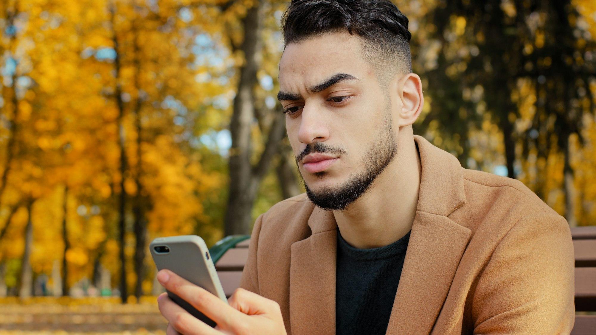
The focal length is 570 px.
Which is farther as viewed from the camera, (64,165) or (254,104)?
(64,165)

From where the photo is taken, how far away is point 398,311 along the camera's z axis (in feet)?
6.81

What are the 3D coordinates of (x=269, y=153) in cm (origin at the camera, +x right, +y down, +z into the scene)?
(-57, -28, 1156)

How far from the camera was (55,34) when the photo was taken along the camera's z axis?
16.0 metres

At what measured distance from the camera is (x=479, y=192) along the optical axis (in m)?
2.23

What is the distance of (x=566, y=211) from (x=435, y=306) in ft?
34.1

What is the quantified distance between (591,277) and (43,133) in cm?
1833

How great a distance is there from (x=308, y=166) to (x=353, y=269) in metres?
0.54

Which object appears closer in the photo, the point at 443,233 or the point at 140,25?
the point at 443,233

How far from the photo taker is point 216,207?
1194 inches

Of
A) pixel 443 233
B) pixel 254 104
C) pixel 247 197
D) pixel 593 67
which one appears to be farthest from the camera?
pixel 254 104

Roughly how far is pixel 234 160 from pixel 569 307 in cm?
918

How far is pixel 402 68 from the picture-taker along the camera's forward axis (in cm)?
237

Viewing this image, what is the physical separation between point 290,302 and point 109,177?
1805cm

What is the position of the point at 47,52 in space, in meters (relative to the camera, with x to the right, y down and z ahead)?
(-7.12, -3.26, 16.33)

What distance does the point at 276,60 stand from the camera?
51.5 feet

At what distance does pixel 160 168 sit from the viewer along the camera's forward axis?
19328mm

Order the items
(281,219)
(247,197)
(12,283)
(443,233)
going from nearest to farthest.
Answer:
1. (443,233)
2. (281,219)
3. (247,197)
4. (12,283)

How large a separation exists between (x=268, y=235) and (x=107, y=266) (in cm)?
4387

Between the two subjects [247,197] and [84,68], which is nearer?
[247,197]

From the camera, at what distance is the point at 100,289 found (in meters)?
33.7

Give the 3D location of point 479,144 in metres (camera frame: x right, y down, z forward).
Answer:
(3.66, -0.46, 11.60)

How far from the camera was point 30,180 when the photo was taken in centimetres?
1888
